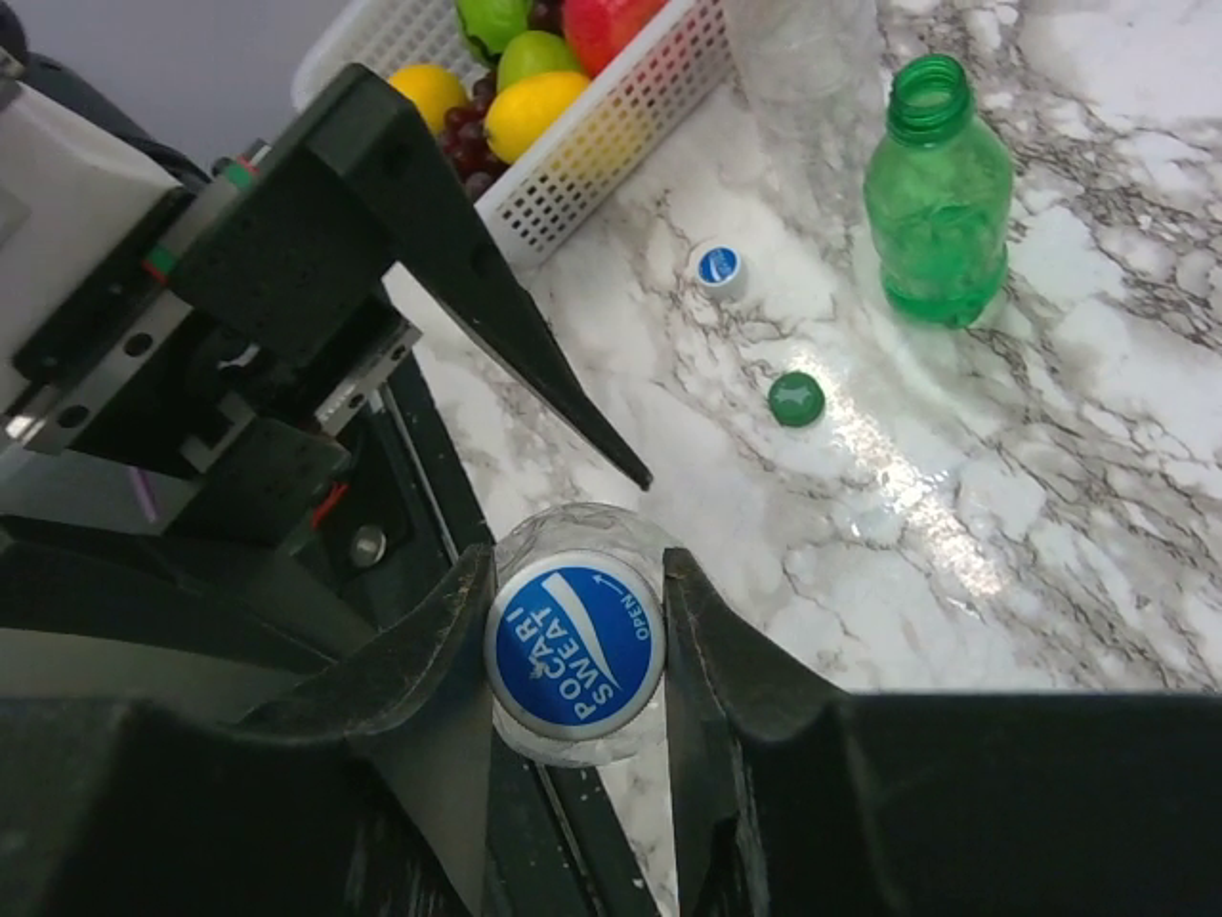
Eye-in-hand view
**Question:** To wedge a folded napkin into the gap between the green bottle at (940,176) and the blue-and-white cap at (575,640), which side of the blue-and-white cap at (575,640) should it go against, from the camera's view: right or left?
a: left
b: right
**Answer:** b

**Question:** In pixel coordinates, is x of the blue-and-white cap at (575,640) minus x of the green cap at (795,396) negative or positive?
a: positive
b: negative
**Answer:** b

**Question:** If this photo were printed on thin paper and viewed through the back against a light, would the white cap at (718,266) appear to the left or right of the green bottle at (940,176)?
a: right
b: left
**Answer:** a

**Question:** If a portrait-mode effect kept the foreground crisp and blurred the background, which of the white cap at (718,266) or the green bottle at (940,176) would end up blurrier?
a: the white cap
b: the green bottle
**Answer:** a

**Question:** To photograph it on a seamless paper sweep, which of the white cap at (718,266) or the green bottle at (940,176) would need the shorter sheet?
a: the white cap
b: the green bottle
**Answer:** a

**Question:** Does `assert z(the white cap at (718,266)) >= z(the blue-and-white cap at (575,640))` pass, with z the distance along the camera's optical axis?
a: yes
b: no
**Answer:** a

